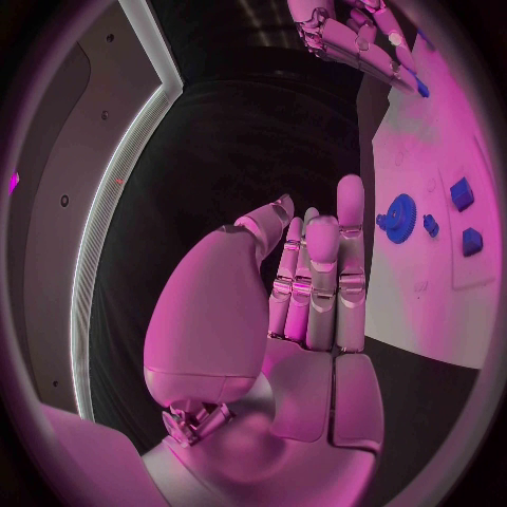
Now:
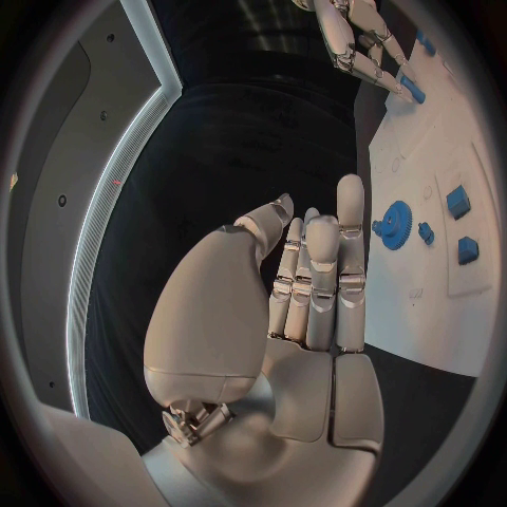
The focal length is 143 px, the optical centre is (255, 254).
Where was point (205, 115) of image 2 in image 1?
[206, 113]
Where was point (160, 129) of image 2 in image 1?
[161, 128]
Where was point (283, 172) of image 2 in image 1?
[285, 168]
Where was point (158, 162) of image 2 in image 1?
[160, 160]
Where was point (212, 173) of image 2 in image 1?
[214, 170]
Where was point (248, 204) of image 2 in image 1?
[250, 202]
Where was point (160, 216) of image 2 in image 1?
[162, 214]
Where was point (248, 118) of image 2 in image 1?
[250, 115]
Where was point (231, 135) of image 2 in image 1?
[233, 132]
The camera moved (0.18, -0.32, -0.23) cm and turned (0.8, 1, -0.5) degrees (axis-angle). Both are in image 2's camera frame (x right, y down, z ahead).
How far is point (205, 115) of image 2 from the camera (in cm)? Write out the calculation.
Match in image 1: (206, 113)
Lens distortion: too large to triangulate
Estimated depth ≈ 80.1 cm
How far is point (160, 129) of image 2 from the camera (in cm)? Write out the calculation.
Match in image 1: (161, 128)
Lens distortion: too large to triangulate
Estimated depth ≈ 85.0 cm
